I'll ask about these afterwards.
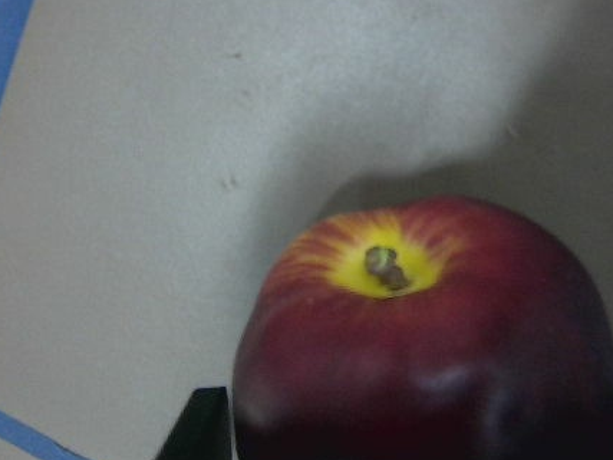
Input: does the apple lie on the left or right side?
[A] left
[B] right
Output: B
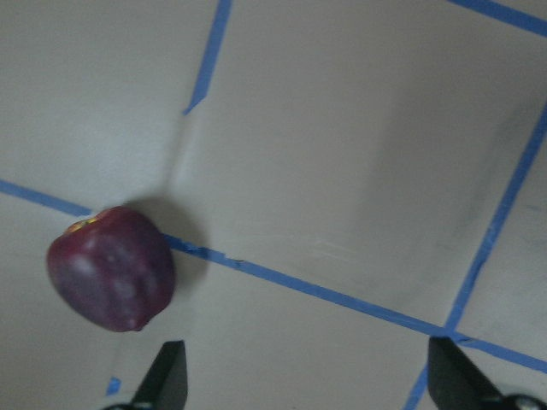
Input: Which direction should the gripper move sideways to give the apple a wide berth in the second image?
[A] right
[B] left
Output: A
